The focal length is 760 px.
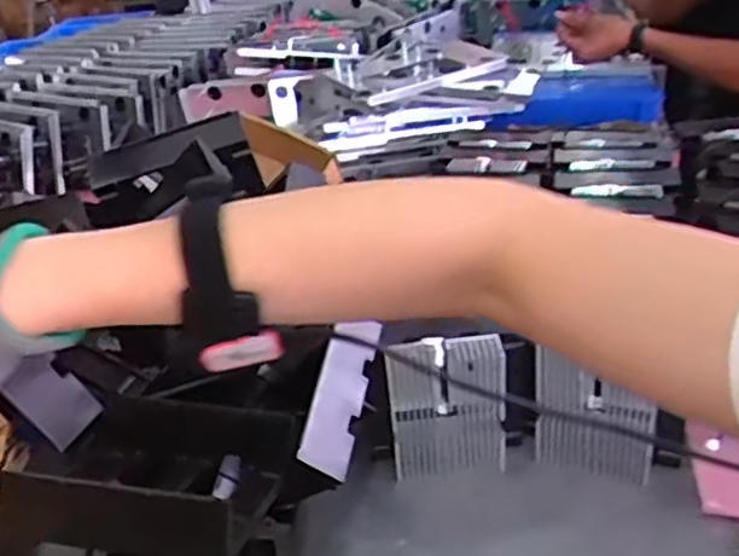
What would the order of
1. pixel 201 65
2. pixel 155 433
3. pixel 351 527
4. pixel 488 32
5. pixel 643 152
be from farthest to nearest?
pixel 488 32, pixel 201 65, pixel 643 152, pixel 351 527, pixel 155 433

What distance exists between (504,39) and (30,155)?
3.620ft

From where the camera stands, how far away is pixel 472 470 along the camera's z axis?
25.06 inches

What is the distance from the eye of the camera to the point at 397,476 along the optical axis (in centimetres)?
63.7

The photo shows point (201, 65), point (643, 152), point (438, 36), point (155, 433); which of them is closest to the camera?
point (155, 433)

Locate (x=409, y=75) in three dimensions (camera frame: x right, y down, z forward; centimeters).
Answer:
(6.4, -31.9, 120.1)

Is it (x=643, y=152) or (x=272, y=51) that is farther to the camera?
(x=272, y=51)

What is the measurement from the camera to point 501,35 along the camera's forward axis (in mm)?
1801

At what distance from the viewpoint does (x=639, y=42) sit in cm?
132.9

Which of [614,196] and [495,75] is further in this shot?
[495,75]

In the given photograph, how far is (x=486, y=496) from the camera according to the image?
62.2 centimetres

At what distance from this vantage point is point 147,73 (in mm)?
1437

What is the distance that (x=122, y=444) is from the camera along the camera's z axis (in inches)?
20.66

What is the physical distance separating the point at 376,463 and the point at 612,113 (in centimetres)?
87.5

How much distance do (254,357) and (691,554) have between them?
37.2cm

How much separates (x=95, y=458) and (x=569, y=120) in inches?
38.61

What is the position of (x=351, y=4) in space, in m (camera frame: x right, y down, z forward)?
(-0.039, -0.617, 1.714)

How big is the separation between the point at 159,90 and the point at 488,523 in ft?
3.742

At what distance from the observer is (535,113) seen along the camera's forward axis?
3.804 feet

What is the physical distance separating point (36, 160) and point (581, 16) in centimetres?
98.2

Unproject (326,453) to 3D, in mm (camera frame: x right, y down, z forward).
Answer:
(-28, 114, 495)

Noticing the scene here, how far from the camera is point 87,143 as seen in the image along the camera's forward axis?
4.234 ft

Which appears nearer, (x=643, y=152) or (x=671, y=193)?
(x=671, y=193)
